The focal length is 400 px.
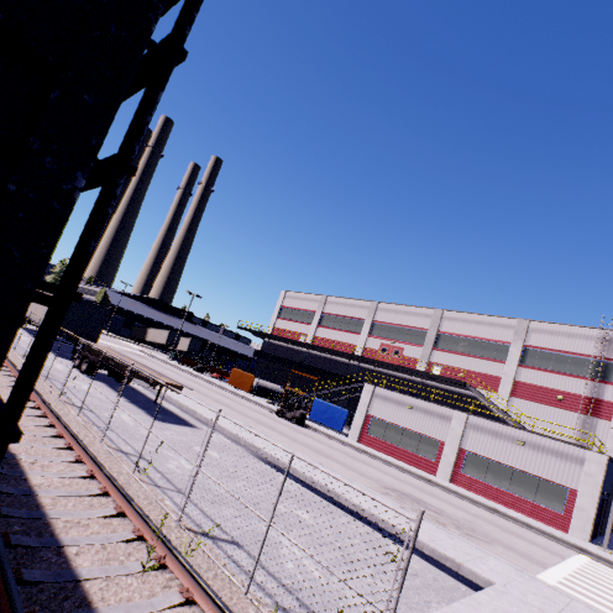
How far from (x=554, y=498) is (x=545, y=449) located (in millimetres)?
2828

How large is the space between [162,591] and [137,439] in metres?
8.59

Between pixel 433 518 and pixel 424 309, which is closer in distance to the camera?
pixel 433 518

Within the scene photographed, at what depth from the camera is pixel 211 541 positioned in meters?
6.77

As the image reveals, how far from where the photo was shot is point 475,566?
399 inches

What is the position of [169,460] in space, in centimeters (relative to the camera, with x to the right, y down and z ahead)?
(-389, 442, 1093)

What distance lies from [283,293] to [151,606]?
53.6 m

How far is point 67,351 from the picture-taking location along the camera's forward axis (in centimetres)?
2881

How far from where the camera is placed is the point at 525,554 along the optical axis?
48.3 ft

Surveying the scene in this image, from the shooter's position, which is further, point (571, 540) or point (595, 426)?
point (595, 426)

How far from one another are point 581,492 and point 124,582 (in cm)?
2631

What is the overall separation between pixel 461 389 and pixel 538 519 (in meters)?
14.5

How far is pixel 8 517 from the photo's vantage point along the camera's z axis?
17.0 ft

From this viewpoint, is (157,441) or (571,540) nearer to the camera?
(157,441)

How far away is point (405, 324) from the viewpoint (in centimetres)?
4326

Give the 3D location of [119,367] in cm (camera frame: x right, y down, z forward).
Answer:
(-955, 322, 1979)

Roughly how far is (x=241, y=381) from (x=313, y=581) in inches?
1482

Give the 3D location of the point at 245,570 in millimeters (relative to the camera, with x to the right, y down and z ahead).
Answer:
(-1003, 4334, 6203)

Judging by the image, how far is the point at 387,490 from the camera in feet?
58.4

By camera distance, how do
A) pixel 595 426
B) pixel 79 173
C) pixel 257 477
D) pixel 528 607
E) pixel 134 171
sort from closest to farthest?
pixel 79 173 < pixel 134 171 < pixel 528 607 < pixel 257 477 < pixel 595 426

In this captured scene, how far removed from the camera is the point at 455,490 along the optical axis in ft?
77.8

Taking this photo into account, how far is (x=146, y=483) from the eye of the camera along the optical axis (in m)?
8.31

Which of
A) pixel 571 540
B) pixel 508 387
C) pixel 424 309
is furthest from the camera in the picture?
pixel 424 309
